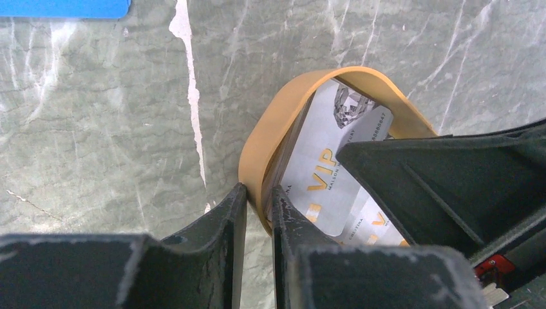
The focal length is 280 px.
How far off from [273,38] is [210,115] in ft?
0.186

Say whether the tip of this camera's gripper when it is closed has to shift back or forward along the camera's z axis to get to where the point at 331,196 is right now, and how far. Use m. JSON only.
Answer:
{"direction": "forward", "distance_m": 0.020}

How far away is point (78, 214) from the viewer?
0.142m

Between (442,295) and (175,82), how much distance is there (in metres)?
0.144

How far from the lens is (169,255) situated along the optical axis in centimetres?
4.0

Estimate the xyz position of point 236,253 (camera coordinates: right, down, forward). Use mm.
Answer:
(-12, 32, 91)

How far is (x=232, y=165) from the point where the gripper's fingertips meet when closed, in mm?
28

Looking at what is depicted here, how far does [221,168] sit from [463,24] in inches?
8.47

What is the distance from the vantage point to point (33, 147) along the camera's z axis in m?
0.128

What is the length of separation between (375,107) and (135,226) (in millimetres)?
154

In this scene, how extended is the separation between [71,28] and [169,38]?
41mm

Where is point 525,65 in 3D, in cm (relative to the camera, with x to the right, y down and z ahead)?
(23.4, -8.4, 25.5)

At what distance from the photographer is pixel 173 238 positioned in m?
0.077

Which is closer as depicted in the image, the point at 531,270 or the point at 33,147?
the point at 531,270

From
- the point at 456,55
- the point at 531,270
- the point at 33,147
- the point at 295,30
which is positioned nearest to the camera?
the point at 531,270

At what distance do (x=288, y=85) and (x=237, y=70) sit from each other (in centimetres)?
3.0

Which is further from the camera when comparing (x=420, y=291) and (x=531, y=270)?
(x=531, y=270)

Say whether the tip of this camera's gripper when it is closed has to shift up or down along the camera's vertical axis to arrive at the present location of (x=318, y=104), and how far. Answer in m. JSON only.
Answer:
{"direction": "up", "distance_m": 0.046}

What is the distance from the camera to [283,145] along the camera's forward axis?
0.490 feet

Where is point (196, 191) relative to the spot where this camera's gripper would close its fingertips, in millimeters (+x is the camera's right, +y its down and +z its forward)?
(-38, 3, 13)

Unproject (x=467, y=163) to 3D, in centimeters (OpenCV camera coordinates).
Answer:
(8.3, 0.3, 11.7)

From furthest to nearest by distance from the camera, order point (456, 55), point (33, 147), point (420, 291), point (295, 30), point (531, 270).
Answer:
point (456, 55) > point (295, 30) > point (33, 147) > point (531, 270) > point (420, 291)

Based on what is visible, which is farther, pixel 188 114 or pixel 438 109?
pixel 438 109

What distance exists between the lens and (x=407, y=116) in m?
0.168

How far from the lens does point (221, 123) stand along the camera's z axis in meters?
0.159

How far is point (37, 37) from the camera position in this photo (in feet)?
0.390

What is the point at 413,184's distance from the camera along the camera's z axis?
133 mm
